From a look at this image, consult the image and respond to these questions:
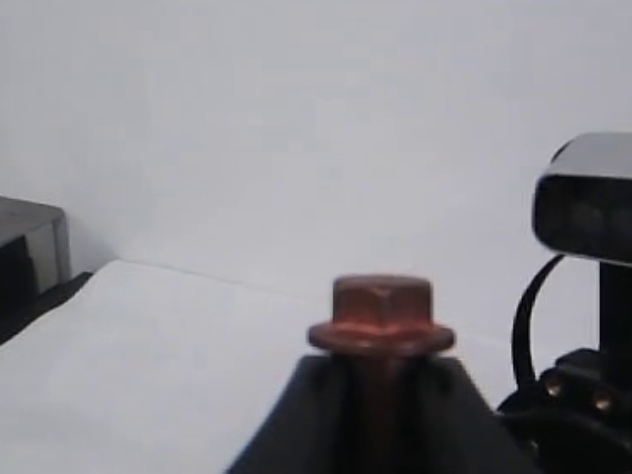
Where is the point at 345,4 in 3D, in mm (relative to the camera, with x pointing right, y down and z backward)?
(24, -191, -682)

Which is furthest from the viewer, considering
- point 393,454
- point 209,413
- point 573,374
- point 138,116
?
point 138,116

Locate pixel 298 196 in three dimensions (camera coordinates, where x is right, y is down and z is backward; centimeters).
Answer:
(-1.6, -3.7, -76.8)

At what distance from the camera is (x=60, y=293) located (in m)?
0.83

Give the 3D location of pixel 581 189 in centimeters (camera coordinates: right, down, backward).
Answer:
(6.2, -1.1, -19.3)

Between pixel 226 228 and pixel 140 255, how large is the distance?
10.6 cm

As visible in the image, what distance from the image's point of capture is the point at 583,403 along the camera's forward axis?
7.42 inches

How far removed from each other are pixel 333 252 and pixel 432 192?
0.12m

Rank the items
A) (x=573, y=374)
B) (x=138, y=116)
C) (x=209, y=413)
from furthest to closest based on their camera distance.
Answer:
(x=138, y=116), (x=209, y=413), (x=573, y=374)

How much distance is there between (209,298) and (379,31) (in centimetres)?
30.2

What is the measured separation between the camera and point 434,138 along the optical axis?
700mm

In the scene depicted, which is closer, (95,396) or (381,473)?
(381,473)

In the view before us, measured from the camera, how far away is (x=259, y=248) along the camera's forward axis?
805 millimetres

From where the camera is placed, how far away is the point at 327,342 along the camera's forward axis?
0.11m

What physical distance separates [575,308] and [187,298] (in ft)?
1.17

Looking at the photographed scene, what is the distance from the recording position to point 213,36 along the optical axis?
734mm

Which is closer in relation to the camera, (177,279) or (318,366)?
(318,366)

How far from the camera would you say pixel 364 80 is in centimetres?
70.1

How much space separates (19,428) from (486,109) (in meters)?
0.43

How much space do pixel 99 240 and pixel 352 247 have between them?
0.27m

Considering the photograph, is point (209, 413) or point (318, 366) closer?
point (318, 366)

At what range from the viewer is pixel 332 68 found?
707 mm

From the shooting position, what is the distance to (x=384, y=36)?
68.0cm
